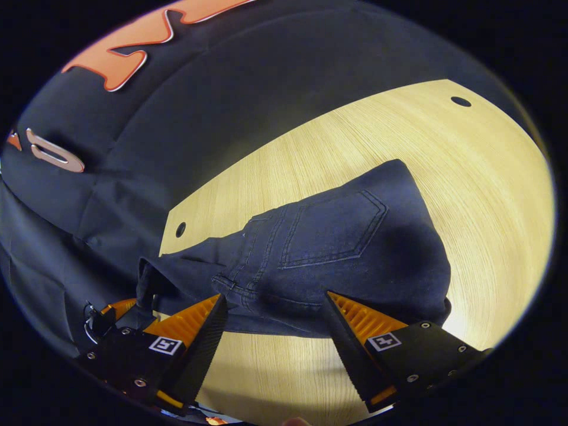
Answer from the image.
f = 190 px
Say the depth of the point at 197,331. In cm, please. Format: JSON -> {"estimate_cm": 8.1}
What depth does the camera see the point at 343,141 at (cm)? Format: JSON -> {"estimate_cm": 36.0}
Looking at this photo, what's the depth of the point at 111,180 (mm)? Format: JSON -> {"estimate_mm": 419}
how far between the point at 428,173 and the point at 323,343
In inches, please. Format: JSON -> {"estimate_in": 12.2}
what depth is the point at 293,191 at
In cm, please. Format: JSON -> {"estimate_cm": 35.7}
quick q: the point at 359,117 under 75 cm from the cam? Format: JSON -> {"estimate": true}
